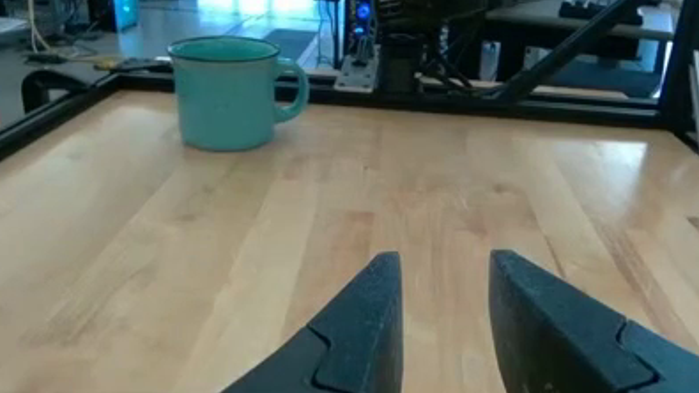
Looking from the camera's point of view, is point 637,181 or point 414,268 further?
point 637,181

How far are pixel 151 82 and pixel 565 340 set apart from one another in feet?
2.547

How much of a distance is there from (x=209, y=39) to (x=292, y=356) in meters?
0.606

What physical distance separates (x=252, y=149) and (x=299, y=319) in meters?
0.281

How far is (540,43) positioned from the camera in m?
1.086

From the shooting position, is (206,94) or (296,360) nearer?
(296,360)

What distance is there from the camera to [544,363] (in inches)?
3.03

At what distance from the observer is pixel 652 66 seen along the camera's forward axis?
1.068m

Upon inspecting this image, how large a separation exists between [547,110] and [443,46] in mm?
166

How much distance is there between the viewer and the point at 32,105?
704 mm

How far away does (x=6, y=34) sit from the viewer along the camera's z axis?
413.6cm

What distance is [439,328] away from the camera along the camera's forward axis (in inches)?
14.00

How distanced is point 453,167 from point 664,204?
203 mm

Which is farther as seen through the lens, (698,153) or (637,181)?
(698,153)

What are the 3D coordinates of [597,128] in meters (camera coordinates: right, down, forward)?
(0.318, -0.087, 0.710)

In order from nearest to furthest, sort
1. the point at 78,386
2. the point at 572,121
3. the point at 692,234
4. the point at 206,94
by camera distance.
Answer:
the point at 78,386 < the point at 692,234 < the point at 206,94 < the point at 572,121

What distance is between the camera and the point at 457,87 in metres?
0.773

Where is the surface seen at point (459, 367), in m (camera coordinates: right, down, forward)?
(0.063, 0.097, 0.326)

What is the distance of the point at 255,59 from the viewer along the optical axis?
0.563 metres

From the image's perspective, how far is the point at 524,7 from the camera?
109.8 cm

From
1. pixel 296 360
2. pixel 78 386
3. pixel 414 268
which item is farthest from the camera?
pixel 414 268

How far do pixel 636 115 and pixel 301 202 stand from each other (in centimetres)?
48.1

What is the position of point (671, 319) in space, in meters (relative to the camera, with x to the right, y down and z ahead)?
(0.213, 0.081, 0.367)
